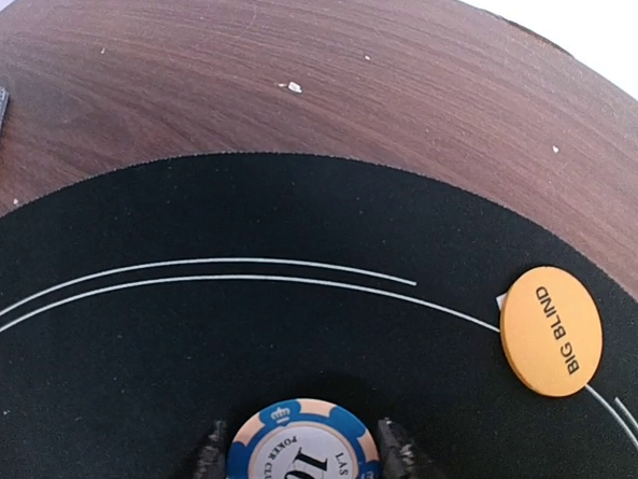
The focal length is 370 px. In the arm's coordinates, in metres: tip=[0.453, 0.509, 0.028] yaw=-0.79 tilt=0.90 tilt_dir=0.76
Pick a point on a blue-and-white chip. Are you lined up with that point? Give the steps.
Blue-and-white chip: pixel (301, 453)
Going straight down, the gripper lands at: (304, 442)
Error right in the picture ≈ -0.001 m
Error up in the picture ≈ -0.003 m
Picture right, in the arm's axes = (cos(yaw), sin(yaw)) = (cos(-0.79), sin(-0.79)) = (0.704, -0.710)
Picture up, in the arm's axes = (-sin(yaw), cos(yaw)) = (0.710, 0.704)
Move = error right * picture right + error up * picture up = -0.001 * (0.704, -0.710) + (-0.003) * (0.710, 0.704) = (-0.003, -0.001) m
Target = tip + move = (0.453, 0.509) + (-0.003, -0.001) = (0.450, 0.508) m
Length of the move = sqrt((-0.003)^2 + (-0.001)^2) = 0.003 m
Lined up (within 0.02 m)? 0.003 < 0.02, so yes
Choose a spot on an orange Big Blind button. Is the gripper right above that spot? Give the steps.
Orange Big Blind button: pixel (550, 325)
Going straight down, the gripper lands at: (304, 442)
Error right in the picture ≈ 0.088 m
Error up in the picture ≈ 0.029 m
Picture right, in the arm's axes = (cos(yaw), sin(yaw)) = (cos(-0.79), sin(-0.79)) = (0.704, -0.710)
Picture up, in the arm's axes = (-sin(yaw), cos(yaw)) = (0.710, 0.704)
Move = error right * picture right + error up * picture up = 0.088 * (0.704, -0.710) + 0.029 * (0.710, 0.704) = (0.083, -0.042) m
Target = tip + move = (0.453, 0.509) + (0.083, -0.042) = (0.536, 0.467) m
Length of the move = sqrt(0.083^2 + (-0.042)^2) = 0.093 m
Lined up (within 0.02 m)? 0.093 >= 0.02, so no
